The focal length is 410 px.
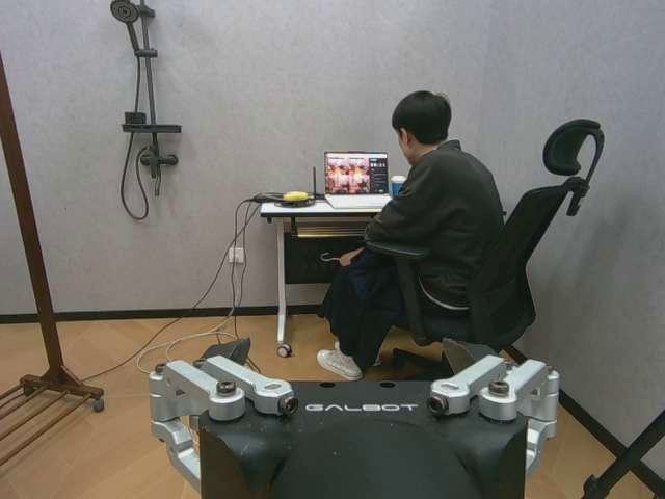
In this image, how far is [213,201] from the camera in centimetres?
229.4

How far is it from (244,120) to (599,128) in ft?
5.413

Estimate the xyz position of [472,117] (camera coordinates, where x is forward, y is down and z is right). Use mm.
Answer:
(2331, -772, 825)

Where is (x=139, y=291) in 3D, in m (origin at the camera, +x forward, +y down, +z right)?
(2.387, 0.230, -1.108)

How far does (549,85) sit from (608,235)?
2.359 feet

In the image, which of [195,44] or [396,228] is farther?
[195,44]

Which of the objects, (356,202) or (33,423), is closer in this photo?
(33,423)

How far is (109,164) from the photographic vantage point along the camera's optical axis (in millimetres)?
2179

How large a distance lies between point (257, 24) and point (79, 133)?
1088 millimetres

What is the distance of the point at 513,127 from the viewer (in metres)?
2.008

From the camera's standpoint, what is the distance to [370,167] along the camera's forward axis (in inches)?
85.41

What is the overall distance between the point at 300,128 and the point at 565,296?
5.033 ft

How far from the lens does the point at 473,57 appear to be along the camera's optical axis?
2.243 metres

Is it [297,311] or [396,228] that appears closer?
[396,228]

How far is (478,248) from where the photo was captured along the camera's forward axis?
53.91 inches

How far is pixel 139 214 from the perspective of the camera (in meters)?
2.266

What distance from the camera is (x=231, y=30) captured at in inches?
81.63
